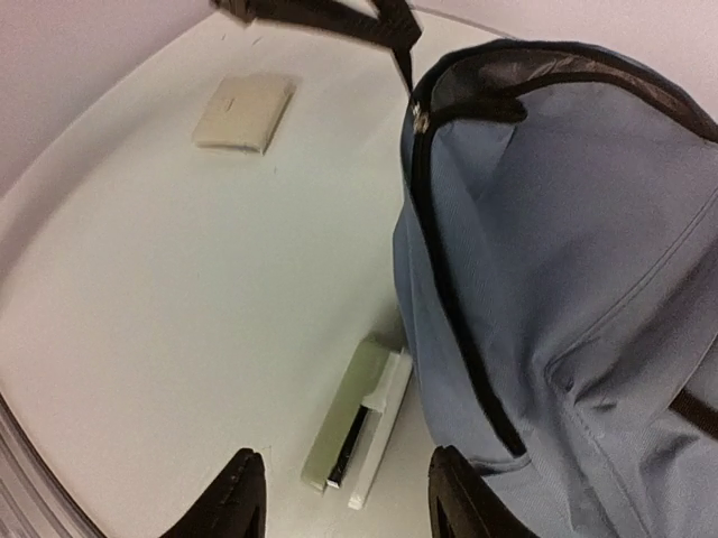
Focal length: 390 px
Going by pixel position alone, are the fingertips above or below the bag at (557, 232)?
below
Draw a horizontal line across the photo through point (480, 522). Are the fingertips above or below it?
above
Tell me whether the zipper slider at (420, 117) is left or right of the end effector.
right
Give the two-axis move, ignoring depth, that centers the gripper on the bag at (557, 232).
4.4 inches to the right, 0.8 inches up
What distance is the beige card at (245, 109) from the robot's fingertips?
14.0 inches
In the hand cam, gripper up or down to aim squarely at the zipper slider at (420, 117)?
up
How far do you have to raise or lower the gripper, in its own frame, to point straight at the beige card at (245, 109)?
2.9 inches up
